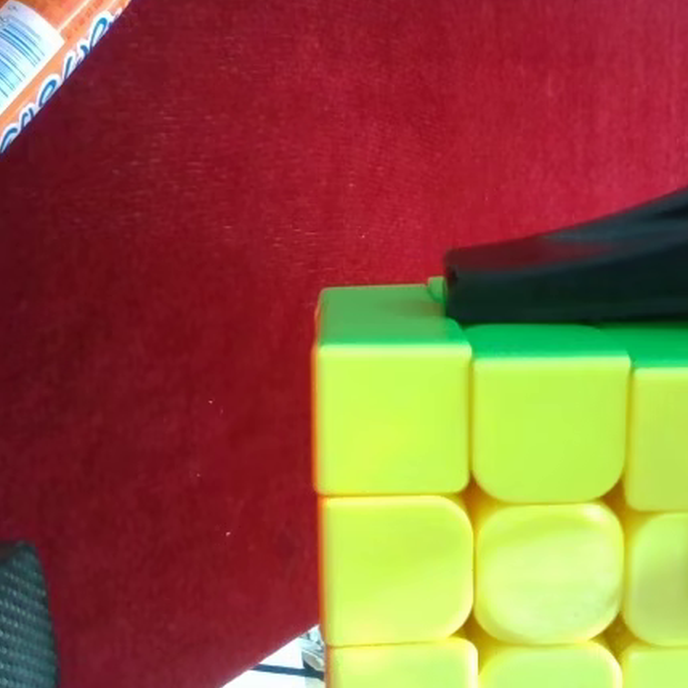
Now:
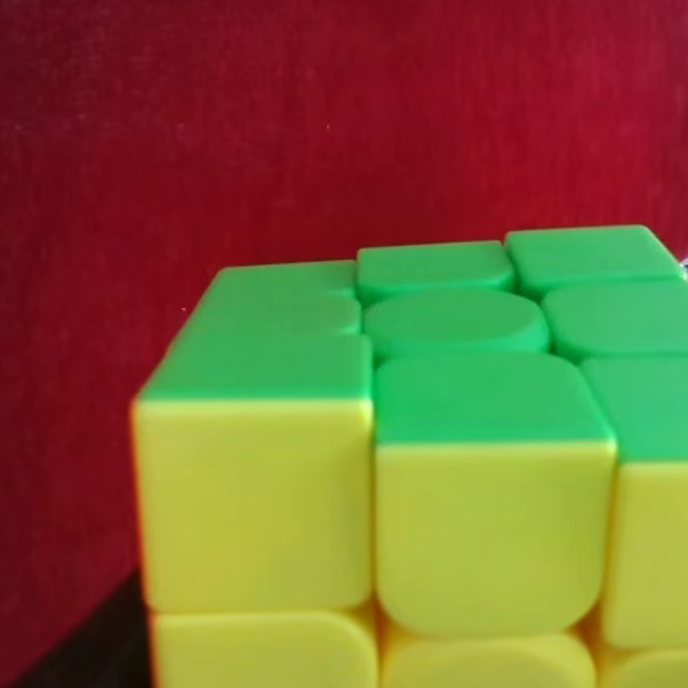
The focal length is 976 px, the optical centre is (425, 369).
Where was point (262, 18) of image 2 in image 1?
[312, 132]
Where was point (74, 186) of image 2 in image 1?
[123, 278]
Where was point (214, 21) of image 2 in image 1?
[268, 132]
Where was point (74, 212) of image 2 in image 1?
[120, 302]
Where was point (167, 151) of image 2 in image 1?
[212, 250]
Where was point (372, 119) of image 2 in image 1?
[405, 231]
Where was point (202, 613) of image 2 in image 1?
moved
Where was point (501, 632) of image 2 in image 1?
moved
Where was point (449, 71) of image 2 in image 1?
[480, 190]
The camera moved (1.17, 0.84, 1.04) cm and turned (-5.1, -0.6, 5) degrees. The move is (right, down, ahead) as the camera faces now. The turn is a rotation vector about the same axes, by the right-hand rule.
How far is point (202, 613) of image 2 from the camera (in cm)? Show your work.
In image 1: it moved, so can't triangulate
Depth by eye: about 7.6 cm
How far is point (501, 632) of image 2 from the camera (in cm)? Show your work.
In image 1: it moved, so can't triangulate
Depth by eye: about 7.6 cm
